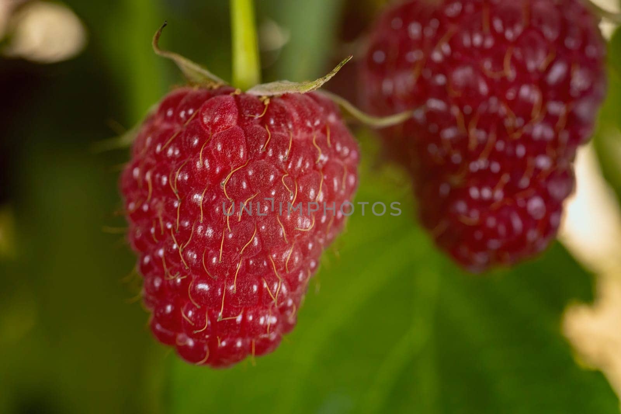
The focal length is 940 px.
[request] What's the distance from my viewpoint to the ripe red raspberry seen at (235,251)? (Unit: mm)
[reply] 79
[request] Say the depth of the spot at pixel (382,38). (Unit: mm)
[reply] 100
[request] distance the spot at pixel (382,38) and the ripe red raspberry seen at (235,251)
(Unit: mm)
[reply] 34
[request] Is it more than 47 millimetres from the camera to the spot at pixel (438,13)?
[reply] Yes.
[request] Range to the spot at pixel (130,179)? (Unit: mm)
[reply] 85
[request] what depth is the spot at pixel (486,230) at
(Unit: mm)
[reply] 101
